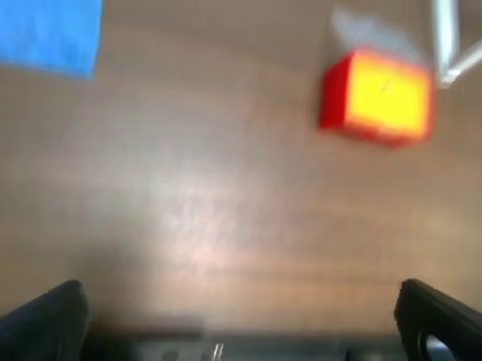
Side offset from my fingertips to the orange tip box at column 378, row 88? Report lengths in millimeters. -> right 145 mm
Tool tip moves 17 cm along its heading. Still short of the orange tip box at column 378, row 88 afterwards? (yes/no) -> yes
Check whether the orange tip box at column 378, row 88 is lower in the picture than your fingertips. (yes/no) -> no
